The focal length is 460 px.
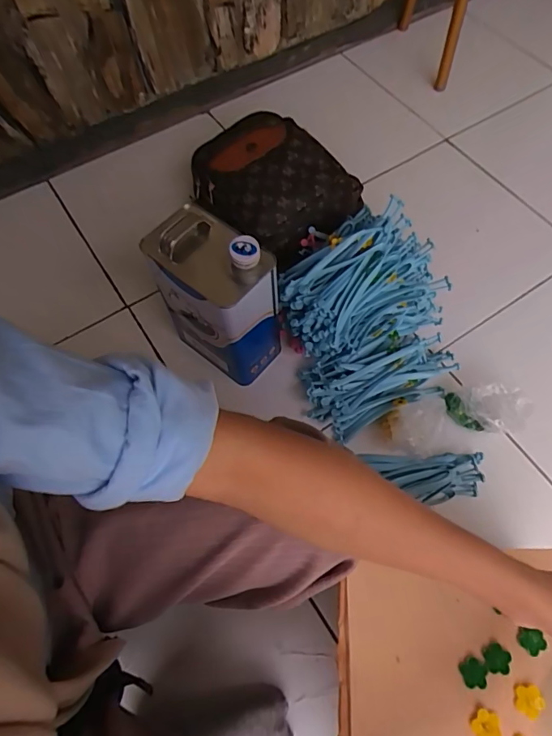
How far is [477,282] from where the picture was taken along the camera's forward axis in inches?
32.82

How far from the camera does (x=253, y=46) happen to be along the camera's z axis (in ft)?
3.25

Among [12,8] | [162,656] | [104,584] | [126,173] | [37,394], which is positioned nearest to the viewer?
[37,394]

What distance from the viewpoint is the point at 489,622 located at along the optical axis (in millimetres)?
406

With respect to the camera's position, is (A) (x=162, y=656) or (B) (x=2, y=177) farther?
(B) (x=2, y=177)

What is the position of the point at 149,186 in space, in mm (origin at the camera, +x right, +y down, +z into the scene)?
(-276, -400, 1021)

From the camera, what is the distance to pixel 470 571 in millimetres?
292

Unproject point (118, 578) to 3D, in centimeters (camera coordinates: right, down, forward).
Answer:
(-13.4, 18.0, 40.1)

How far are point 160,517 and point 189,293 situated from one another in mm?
312

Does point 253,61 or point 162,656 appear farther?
point 253,61

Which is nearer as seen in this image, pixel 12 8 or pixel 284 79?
pixel 12 8

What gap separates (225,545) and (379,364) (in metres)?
0.44

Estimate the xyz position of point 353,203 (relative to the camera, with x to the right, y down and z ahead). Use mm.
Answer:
(134, -286, 793)

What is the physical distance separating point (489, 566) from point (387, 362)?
44.4cm

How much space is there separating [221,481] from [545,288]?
0.79m

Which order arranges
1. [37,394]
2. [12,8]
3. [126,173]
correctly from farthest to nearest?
[126,173] → [12,8] → [37,394]

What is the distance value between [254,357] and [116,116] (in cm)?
62.3

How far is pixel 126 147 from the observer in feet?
3.23

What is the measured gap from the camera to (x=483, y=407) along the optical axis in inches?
27.22

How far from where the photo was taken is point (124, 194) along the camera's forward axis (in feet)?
3.33

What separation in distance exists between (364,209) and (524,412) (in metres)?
0.41

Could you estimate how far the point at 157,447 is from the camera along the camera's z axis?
0.24 meters

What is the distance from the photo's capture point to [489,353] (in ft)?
2.58
